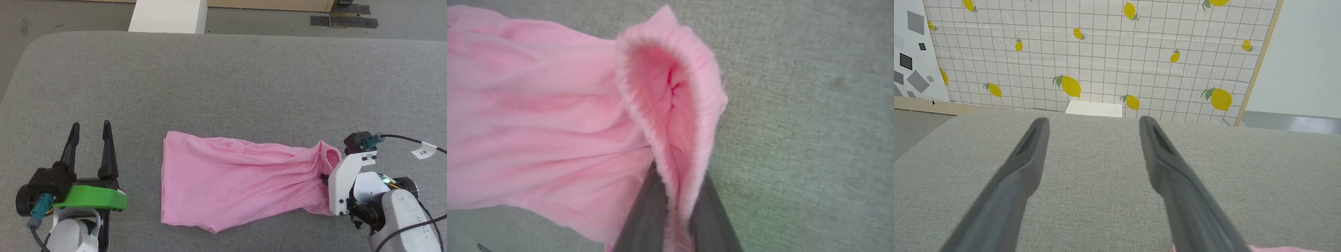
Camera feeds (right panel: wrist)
[request] Let me know the depth of the lemon-print tiled panel at column 1091, row 41.
A: 178 mm
B: 815 mm
C: 1742 mm
D: 381 mm
[reply] B: 815 mm
[request] What's the extra depth of point column 1088, row 66 beyond point column 919, row 178?
A: 300 mm
B: 601 mm
[reply] B: 601 mm
[request] I'd like the distance from the camera to point column 1009, row 59.
A: 122 mm
B: 234 mm
C: 850 mm
D: 446 mm
[reply] C: 850 mm
[request] Report the depth value at point column 950, row 75.
A: 399 mm
B: 595 mm
C: 887 mm
[reply] C: 887 mm
[request] Tell me how far it is between the lemon-print tiled panel at column 1091, row 41 and point column 1088, row 66.
A: 213 mm
B: 97 mm
[reply] B: 97 mm
[request] State how much farther from the camera point column 1161, row 1 is than point column 1319, row 234.
A: 1695 mm
B: 496 mm
C: 269 mm
D: 917 mm
[reply] B: 496 mm
[request] Quick one: depth of point column 1221, row 78?
A: 886 mm
B: 1713 mm
[reply] A: 886 mm
